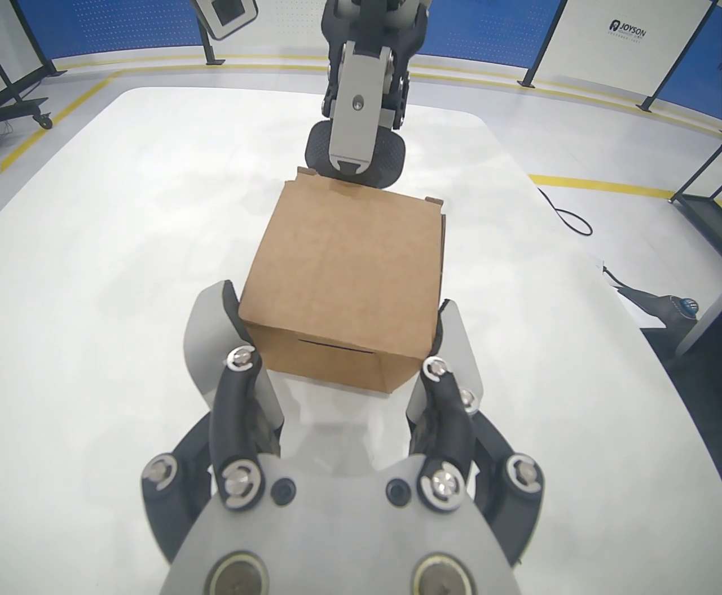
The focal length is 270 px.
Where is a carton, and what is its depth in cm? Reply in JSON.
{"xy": [346, 264], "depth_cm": 11.5}
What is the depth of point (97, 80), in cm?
201.9
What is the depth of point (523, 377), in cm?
18.9
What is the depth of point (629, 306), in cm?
55.4
